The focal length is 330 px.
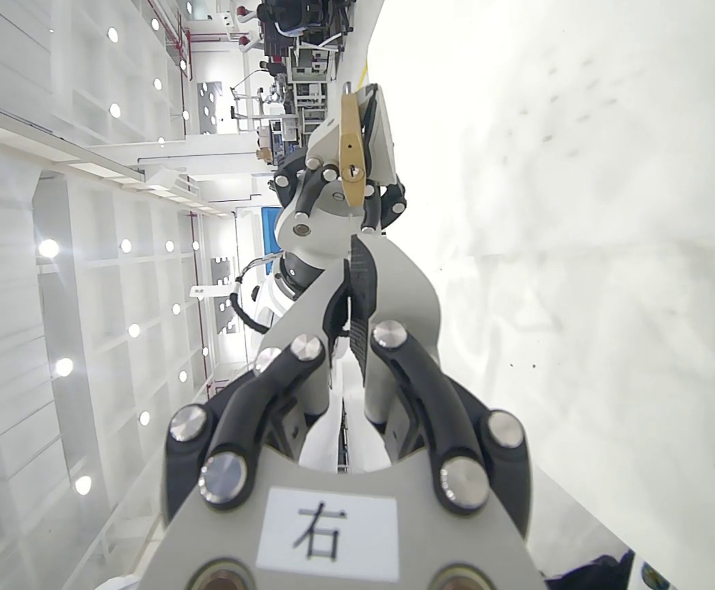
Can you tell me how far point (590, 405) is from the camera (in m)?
0.228

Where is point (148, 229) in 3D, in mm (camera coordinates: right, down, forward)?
(-3666, -1131, 5397)

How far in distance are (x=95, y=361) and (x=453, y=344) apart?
5351mm

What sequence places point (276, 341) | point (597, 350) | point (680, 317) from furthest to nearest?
point (597, 350) > point (680, 317) > point (276, 341)

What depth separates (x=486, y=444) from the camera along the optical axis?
7.2 centimetres

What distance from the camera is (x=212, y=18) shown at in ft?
17.936

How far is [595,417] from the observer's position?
22.6 centimetres

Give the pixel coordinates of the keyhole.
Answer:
[355, 172]

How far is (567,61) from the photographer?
0.615ft

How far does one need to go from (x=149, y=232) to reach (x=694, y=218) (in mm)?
6605

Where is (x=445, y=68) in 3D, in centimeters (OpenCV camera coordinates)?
(9.5, -23.8, 32.7)

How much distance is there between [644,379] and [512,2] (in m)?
0.261

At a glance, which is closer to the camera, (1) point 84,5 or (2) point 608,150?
(2) point 608,150

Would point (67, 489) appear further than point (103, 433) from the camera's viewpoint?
No

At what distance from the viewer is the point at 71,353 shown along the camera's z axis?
386.3cm

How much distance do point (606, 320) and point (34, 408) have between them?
16.744ft

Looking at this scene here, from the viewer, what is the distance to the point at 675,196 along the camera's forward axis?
0.492 ft

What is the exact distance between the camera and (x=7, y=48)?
104.04 inches
